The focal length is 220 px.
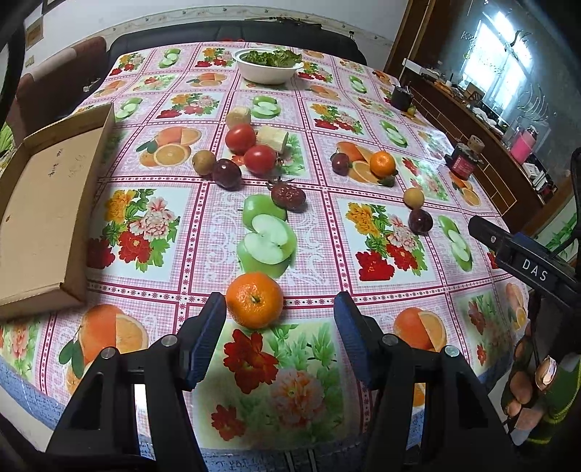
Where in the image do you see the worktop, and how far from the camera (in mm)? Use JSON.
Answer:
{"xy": [363, 203], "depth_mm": 231}

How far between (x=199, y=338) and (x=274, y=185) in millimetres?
156

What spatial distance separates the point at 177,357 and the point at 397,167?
342 millimetres

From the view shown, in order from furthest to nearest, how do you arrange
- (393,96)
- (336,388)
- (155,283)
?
(393,96) > (155,283) > (336,388)

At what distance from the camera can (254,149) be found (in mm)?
211

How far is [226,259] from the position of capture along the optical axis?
0.170m

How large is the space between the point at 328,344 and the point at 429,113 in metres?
1.341

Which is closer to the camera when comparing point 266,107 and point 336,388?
point 336,388

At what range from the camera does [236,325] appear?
0.464 ft

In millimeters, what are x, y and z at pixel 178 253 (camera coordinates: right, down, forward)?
(-80, 12, 165)

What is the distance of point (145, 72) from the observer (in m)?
0.352

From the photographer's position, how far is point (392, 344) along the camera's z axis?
0.070 meters

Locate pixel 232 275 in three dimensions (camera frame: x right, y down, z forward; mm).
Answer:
(-35, 28, 163)

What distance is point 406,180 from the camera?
0.278 metres

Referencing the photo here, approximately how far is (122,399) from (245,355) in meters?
0.092

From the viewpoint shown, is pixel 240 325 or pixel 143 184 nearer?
pixel 240 325

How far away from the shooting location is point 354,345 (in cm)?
8.0

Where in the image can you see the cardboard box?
(47, 203)

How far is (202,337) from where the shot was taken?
0.079m
